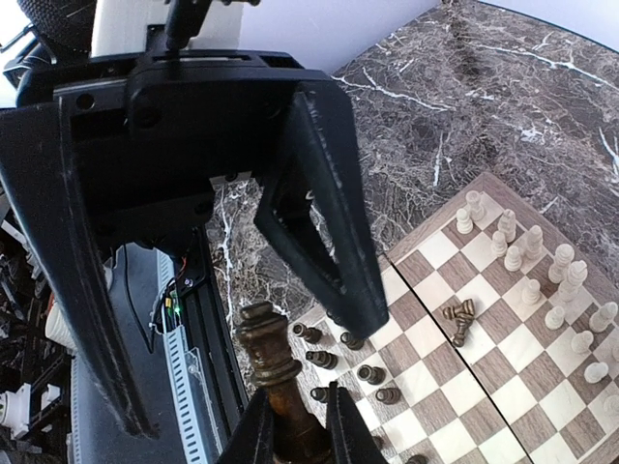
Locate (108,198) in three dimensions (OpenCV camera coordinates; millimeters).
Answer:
(-65, -12, 99)

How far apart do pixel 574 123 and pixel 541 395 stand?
31.5 cm

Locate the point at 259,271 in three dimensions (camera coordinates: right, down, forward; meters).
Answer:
(-0.056, 0.052, 0.449)

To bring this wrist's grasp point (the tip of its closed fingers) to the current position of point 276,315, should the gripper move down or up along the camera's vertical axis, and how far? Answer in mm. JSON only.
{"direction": "up", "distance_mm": 31}

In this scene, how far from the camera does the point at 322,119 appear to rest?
93 millimetres

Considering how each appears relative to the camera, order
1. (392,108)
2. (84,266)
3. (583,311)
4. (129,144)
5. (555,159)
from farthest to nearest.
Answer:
(392,108), (555,159), (583,311), (129,144), (84,266)

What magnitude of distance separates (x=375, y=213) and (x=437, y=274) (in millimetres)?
127

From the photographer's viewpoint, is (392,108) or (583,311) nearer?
(583,311)

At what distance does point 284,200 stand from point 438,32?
1.949 ft

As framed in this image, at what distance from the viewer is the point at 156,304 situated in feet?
1.762

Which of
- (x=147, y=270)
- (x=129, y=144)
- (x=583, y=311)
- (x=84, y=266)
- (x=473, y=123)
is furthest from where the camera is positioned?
(x=147, y=270)

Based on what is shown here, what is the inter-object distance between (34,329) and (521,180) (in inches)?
157.02

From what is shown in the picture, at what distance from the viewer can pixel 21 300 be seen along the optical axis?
2.687 metres

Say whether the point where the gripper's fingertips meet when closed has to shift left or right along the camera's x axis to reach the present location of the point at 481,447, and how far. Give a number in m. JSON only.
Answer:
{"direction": "right", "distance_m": 0.140}

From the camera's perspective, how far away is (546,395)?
0.185 meters

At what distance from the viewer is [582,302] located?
0.201 meters

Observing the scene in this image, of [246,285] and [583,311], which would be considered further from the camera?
[246,285]

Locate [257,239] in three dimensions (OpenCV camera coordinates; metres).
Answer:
(-0.062, 0.009, 0.483)

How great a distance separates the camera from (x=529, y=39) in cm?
38.4

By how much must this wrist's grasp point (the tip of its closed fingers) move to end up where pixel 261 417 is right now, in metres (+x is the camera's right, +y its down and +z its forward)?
(-0.010, -0.006, -0.020)

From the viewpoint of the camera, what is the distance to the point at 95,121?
0.078 meters

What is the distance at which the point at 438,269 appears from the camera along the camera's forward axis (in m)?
0.291

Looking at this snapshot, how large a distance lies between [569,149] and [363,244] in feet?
1.202

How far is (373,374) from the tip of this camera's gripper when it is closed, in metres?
0.184

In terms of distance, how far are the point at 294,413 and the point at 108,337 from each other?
4.8 centimetres

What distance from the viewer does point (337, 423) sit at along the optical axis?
71 millimetres

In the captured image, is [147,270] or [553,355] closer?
[553,355]
